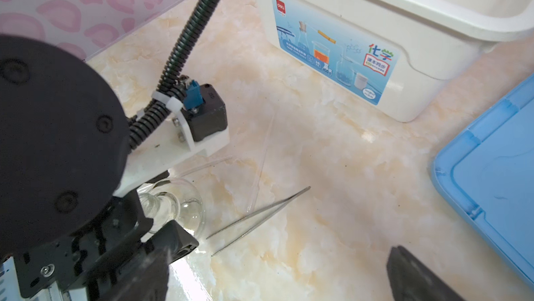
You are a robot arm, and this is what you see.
Input: Turn the picture a full 360 degrees. Is the metal tweezers @ <282, 202> now to the left or right of the blue lid @ <516, 172>?
Output: left
Input: Looking at a transparency of this image from its reverse side, is the blue lid @ <516, 172> to the right or left?
Output: left
